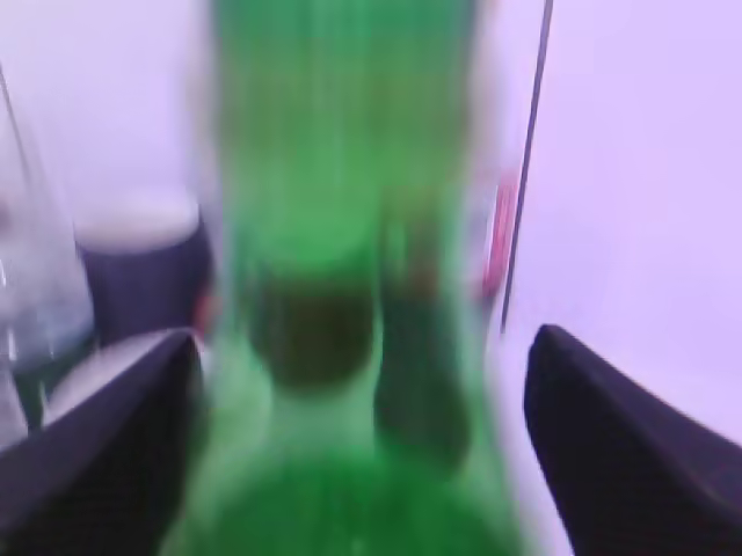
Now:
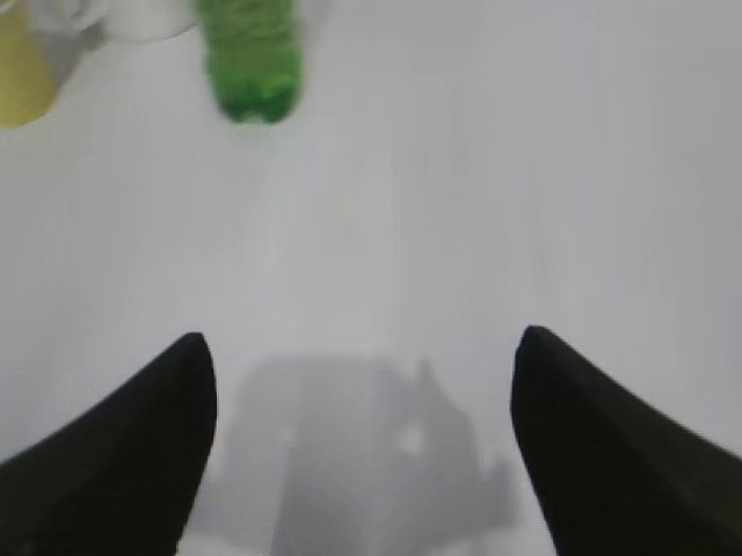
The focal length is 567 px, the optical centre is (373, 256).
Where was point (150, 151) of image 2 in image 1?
out of view
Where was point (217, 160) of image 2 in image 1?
out of view
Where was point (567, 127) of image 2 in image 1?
out of view
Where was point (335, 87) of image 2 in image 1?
out of view
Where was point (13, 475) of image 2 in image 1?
on the gripper
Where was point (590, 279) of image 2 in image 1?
out of view
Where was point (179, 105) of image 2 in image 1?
out of view
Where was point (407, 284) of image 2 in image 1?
out of view
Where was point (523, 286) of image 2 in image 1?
out of view
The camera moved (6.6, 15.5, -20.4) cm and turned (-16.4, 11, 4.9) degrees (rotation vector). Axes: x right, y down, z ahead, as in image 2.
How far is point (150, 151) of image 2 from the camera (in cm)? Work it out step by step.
Same point in image 1: out of view, so can't triangulate
Depth ≈ 32.5 cm
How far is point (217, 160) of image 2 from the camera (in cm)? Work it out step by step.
Same point in image 1: out of view, so can't triangulate
Depth ≈ 32.3 cm
